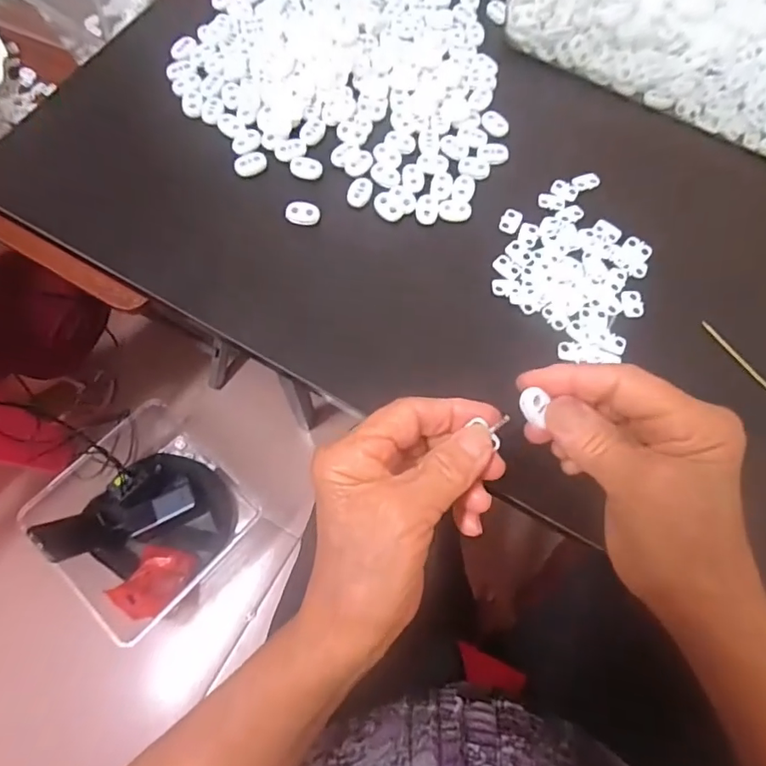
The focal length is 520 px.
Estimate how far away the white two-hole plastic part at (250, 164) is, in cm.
36.3
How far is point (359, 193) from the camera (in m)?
0.359
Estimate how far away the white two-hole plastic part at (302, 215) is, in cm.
35.2
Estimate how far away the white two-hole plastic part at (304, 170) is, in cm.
36.6
